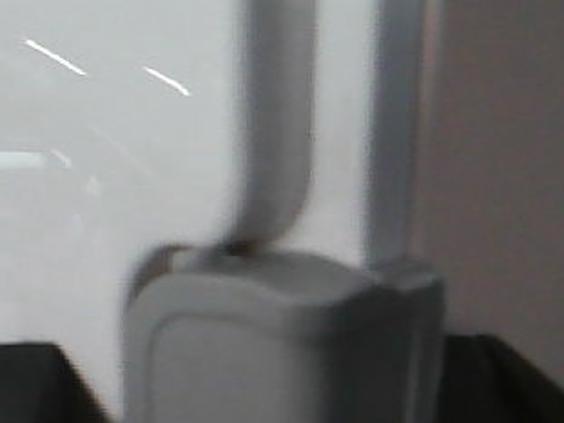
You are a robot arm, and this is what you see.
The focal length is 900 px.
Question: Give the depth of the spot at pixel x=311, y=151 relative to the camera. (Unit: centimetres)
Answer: 9.0 cm

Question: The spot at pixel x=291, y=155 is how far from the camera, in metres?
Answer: 0.090 m

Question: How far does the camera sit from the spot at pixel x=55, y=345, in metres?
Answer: 0.108 m

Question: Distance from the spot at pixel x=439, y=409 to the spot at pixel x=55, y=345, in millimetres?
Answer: 45 mm

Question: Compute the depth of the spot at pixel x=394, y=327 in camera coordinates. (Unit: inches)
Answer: 3.4 in

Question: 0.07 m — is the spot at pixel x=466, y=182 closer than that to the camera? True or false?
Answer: false

